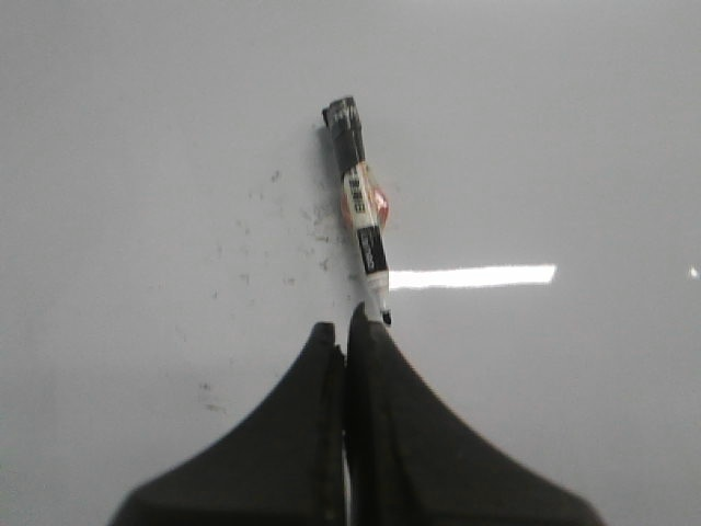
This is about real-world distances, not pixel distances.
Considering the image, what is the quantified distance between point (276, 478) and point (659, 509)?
357 millimetres

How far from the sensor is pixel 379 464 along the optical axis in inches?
2.87

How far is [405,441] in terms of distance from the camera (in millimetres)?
72

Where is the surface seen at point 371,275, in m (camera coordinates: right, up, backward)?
(0.012, -0.022, -0.314)

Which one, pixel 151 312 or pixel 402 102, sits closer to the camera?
pixel 151 312

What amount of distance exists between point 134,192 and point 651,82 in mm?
348

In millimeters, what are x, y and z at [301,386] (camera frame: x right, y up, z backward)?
(-9, -25, -93)

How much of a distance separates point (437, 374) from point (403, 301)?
0.049 metres

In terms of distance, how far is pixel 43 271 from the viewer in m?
0.334

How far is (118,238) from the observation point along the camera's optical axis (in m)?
0.338

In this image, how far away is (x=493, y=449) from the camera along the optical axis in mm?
73

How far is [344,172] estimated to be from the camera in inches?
12.78

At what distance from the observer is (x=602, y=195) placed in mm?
353

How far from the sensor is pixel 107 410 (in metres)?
0.325

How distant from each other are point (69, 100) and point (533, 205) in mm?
307

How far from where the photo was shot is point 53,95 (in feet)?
1.141

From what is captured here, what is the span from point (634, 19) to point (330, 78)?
0.212m

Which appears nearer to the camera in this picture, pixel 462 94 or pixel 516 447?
pixel 516 447

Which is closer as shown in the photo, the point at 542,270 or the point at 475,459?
the point at 475,459

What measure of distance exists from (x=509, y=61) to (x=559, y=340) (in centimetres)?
18.5

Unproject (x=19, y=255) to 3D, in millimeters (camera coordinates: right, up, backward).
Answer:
(-205, -11, -334)
